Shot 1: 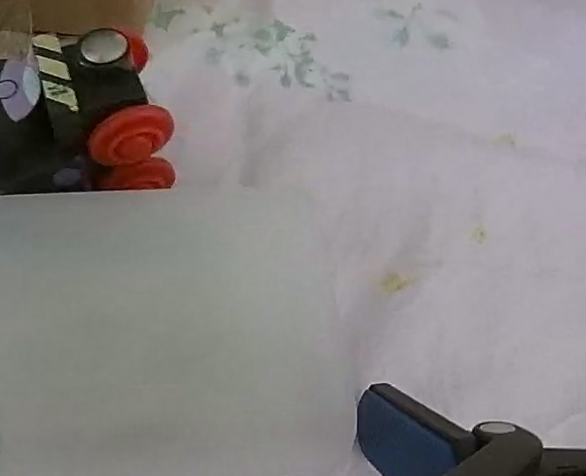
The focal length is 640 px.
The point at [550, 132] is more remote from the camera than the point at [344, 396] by 9.2 cm.
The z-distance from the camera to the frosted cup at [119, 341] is 11.4 cm.
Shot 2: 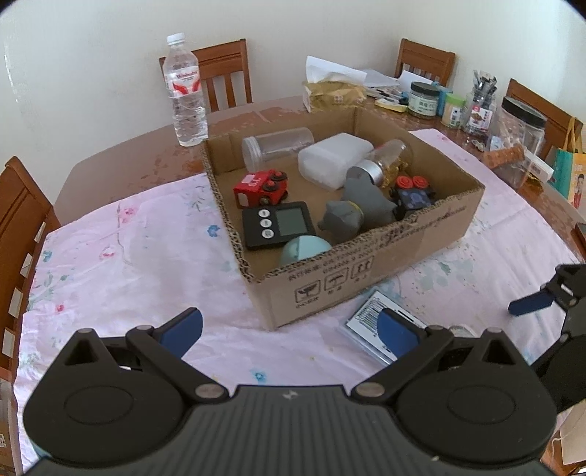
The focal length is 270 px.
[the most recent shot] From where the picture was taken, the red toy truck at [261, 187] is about 28.9 cm away.
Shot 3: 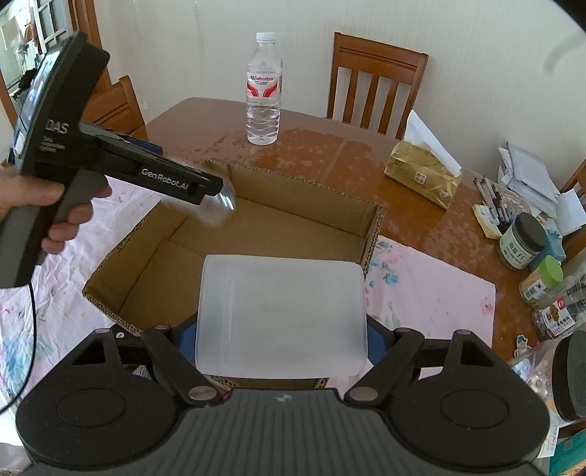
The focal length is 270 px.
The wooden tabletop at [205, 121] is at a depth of 56.7 cm.
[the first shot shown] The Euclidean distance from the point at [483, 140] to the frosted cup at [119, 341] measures 14.2 cm.
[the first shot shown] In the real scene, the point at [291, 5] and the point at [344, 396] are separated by 14.5 cm, point to point.
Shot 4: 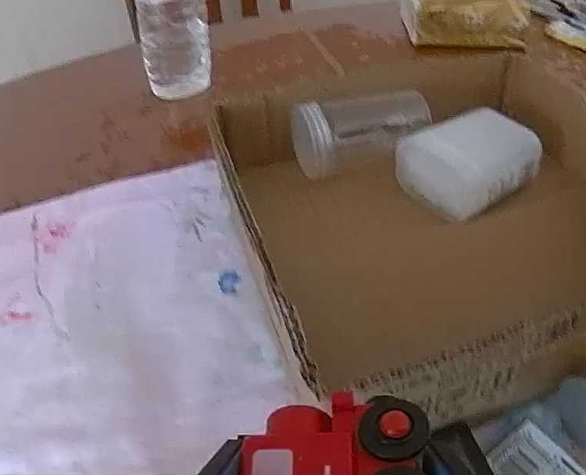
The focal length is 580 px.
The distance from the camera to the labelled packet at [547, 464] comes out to 24.4 cm.
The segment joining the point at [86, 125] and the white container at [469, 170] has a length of 36.2 cm.
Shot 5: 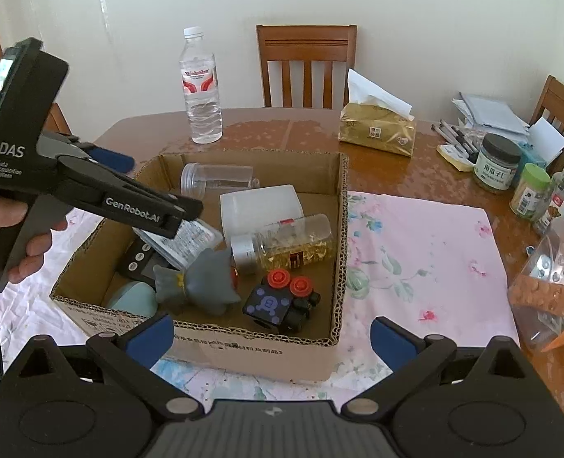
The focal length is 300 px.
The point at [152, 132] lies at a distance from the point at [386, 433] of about 69.6 cm.
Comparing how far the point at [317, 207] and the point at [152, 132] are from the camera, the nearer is the point at [317, 207].
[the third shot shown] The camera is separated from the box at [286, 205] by 37.0 cm.
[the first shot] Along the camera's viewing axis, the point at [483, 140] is 20.7 cm out.
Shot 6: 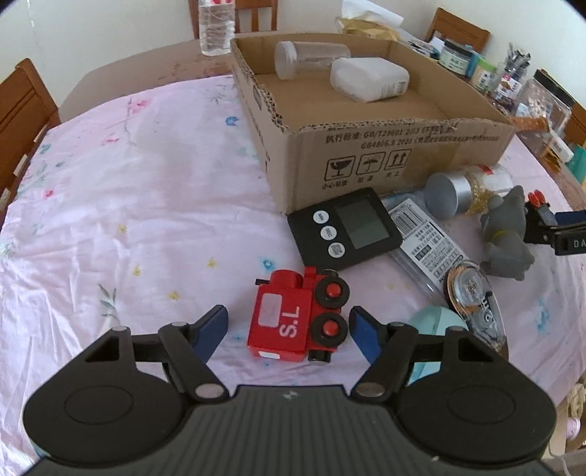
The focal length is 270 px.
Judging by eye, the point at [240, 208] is 20.2 cm from the camera.
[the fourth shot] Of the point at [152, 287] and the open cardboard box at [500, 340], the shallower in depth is the open cardboard box at [500, 340].
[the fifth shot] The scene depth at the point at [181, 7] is 100.0 cm.
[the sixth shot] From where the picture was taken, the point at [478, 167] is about 19.1 cm away.
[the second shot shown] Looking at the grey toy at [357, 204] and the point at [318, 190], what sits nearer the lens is the grey toy at [357, 204].
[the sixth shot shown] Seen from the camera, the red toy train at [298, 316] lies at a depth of 13.3 cm.
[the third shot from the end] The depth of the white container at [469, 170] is 34.2 cm.
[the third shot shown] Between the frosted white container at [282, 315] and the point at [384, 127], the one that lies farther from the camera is the point at [384, 127].
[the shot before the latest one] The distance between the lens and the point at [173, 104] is 134.7 cm.
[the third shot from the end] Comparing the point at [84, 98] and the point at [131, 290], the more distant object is the point at [84, 98].
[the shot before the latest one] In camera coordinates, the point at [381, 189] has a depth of 42.1 cm.
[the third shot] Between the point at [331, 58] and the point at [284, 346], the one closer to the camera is the point at [284, 346].
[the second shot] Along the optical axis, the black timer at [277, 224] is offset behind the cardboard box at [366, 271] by 5.6 cm.
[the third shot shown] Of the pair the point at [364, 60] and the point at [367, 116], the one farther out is the point at [367, 116].
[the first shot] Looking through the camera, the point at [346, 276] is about 17.4 cm away.
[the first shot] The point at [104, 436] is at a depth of 10.8 cm.
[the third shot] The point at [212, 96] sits 135.0 cm from the camera.
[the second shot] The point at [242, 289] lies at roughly 25.2 cm from the camera.
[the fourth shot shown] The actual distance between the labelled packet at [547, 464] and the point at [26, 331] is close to 31.3 cm.
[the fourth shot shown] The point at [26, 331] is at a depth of 33.8 cm.
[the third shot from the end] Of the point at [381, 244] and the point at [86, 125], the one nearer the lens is the point at [381, 244].
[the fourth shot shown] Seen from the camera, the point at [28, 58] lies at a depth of 121.0 cm.
